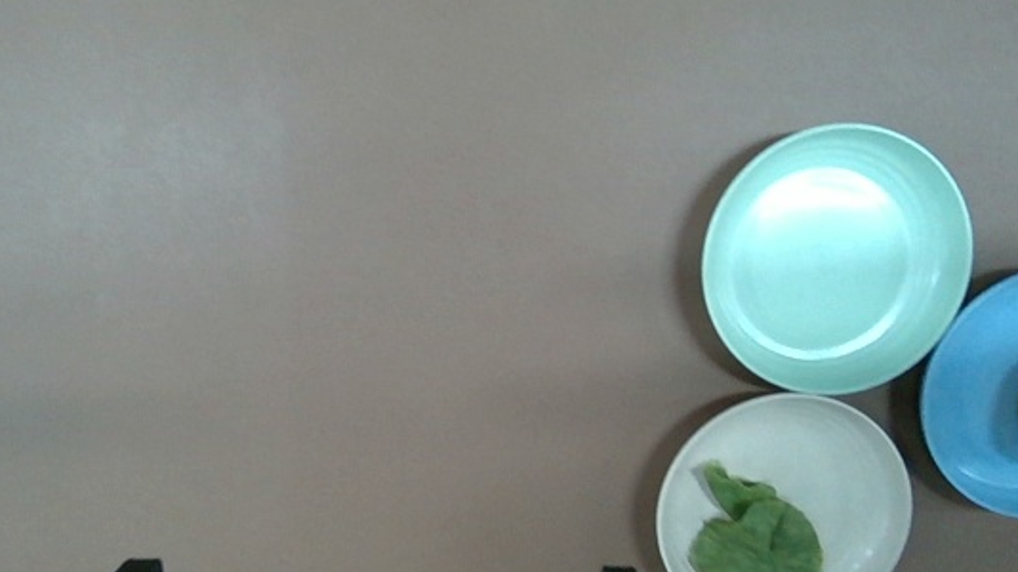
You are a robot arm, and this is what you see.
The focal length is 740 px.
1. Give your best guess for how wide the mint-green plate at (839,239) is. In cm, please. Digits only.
19.6
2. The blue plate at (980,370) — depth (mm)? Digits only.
566
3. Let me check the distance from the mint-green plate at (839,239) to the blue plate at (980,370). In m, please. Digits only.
0.154
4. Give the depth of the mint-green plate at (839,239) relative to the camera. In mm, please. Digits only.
553
